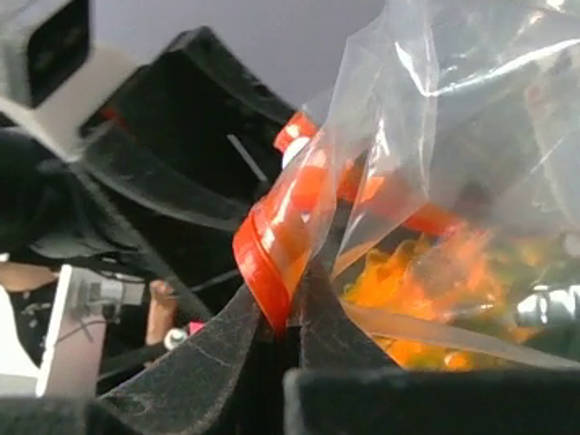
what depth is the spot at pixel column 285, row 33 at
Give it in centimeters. about 73.8 centimeters
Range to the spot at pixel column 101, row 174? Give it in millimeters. about 272 millimeters
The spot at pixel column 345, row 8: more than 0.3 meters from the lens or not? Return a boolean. true
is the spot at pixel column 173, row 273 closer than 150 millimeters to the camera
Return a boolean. false
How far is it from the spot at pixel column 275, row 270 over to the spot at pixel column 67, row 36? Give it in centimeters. about 19.2 centimeters
